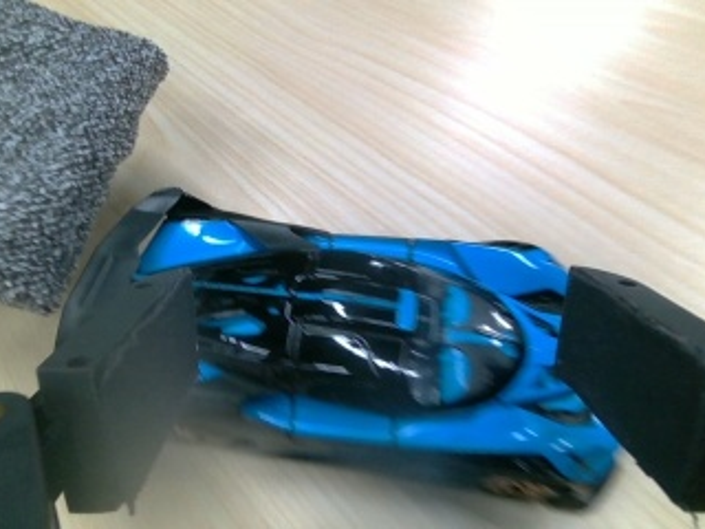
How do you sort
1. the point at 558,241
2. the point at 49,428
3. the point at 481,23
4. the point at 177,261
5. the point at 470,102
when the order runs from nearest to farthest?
the point at 49,428
the point at 177,261
the point at 558,241
the point at 470,102
the point at 481,23

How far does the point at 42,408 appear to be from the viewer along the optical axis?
59 millimetres

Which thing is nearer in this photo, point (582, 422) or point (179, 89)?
point (582, 422)

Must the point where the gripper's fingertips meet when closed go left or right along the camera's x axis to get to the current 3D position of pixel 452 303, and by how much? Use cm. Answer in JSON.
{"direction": "right", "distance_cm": 2.1}

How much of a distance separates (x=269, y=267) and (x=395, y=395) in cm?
4.7

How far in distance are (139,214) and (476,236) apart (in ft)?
0.373

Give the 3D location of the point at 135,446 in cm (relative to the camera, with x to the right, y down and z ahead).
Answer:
(-3.1, 2.6, 6.7)

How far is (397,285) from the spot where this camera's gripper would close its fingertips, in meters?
0.014

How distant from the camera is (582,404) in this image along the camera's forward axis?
117 millimetres

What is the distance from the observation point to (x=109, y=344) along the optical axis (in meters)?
0.065

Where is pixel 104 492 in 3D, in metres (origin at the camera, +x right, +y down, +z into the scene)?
(-0.033, 0.030, 0.062)

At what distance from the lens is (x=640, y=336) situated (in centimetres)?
7.6

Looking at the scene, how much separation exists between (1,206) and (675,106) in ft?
0.847

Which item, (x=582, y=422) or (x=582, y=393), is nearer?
(x=582, y=393)

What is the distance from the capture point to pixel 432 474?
0.387ft

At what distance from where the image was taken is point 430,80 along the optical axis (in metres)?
0.233

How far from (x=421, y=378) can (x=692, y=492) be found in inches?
2.22

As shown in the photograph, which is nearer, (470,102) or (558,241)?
(558,241)

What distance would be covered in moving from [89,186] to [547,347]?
131 millimetres

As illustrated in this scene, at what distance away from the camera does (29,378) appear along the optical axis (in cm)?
14.7

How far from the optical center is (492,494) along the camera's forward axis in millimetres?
123

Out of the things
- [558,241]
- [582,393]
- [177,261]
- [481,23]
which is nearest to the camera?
[582,393]

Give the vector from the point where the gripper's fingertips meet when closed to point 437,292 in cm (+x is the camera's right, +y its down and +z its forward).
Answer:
(1.7, 0.1, 1.5)

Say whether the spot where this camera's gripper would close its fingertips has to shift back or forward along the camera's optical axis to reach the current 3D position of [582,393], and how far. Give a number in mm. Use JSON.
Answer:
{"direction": "back", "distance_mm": 23}

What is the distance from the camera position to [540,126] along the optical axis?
0.690ft

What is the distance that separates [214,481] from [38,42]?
0.145 metres

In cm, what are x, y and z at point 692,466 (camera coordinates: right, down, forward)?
(4.7, 2.8, 6.7)
